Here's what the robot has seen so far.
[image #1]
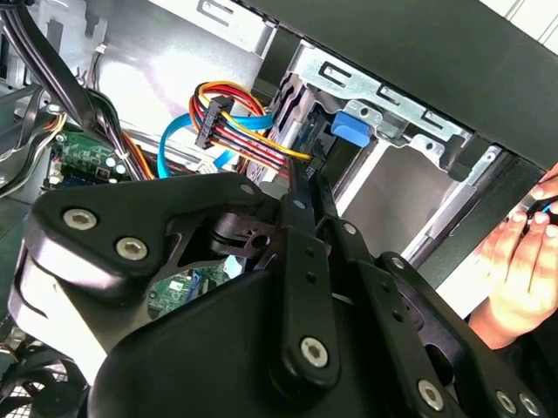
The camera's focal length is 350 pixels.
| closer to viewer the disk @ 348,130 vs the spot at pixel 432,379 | spot at pixel 432,379 |
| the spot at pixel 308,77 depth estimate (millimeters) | 126 |
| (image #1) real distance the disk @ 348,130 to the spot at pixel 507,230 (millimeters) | 312 |
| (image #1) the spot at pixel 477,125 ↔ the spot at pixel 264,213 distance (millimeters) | 92 |
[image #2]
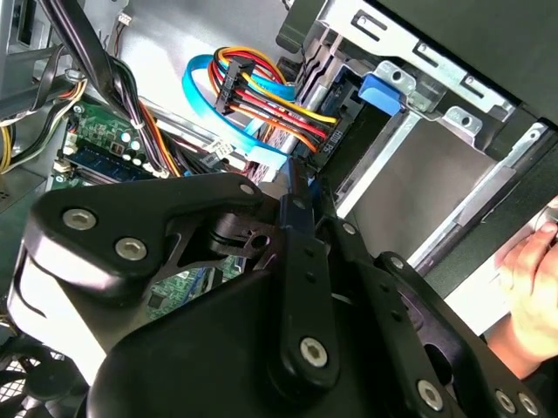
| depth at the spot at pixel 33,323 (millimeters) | 75 |
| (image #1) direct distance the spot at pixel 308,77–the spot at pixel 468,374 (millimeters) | 105 |
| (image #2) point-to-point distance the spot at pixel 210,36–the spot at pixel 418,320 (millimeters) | 253 |
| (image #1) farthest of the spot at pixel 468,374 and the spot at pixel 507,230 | spot at pixel 507,230 |
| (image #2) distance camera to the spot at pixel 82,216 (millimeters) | 70 |
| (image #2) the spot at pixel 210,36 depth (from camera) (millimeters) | 268 |
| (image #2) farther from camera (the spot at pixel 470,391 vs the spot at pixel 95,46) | spot at pixel 95,46 |
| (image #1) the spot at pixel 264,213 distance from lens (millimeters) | 116 |
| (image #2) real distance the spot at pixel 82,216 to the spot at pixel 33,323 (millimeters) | 28 |
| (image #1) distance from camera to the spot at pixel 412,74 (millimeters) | 124 |
